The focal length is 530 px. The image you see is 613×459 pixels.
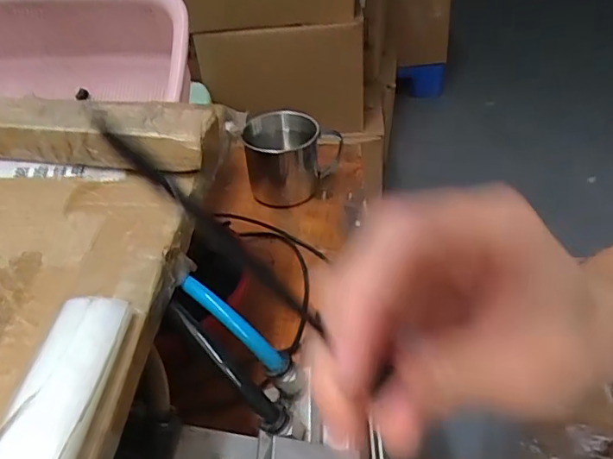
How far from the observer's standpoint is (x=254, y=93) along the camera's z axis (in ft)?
4.67

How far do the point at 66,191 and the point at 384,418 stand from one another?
9.20 inches

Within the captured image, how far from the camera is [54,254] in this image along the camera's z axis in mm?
252

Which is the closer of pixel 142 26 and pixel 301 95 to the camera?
pixel 142 26

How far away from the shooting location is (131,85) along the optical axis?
1.739ft

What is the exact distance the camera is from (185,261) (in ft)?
0.86

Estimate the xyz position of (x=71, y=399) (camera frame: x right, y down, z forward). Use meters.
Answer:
(-0.080, 0.058, 0.180)

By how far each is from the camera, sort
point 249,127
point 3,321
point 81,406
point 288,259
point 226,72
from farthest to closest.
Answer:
point 226,72
point 249,127
point 288,259
point 3,321
point 81,406

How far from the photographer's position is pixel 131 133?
11.43 inches

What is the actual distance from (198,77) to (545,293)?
1380mm

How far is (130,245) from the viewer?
25.3 cm

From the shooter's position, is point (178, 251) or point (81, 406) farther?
point (178, 251)

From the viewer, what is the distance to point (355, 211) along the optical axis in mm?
511

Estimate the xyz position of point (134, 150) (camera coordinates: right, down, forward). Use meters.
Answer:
(-0.096, -0.044, 0.295)

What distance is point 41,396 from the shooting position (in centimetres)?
17.9

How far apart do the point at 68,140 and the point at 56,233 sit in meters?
0.06

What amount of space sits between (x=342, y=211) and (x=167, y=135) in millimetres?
247

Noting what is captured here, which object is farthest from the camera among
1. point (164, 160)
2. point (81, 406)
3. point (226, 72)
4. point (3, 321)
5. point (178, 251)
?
point (226, 72)

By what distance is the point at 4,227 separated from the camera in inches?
10.54

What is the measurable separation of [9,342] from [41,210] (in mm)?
91

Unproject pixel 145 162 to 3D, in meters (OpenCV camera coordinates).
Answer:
(-0.091, -0.038, 0.298)

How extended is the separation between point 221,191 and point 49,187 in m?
0.26

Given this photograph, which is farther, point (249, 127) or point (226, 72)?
point (226, 72)
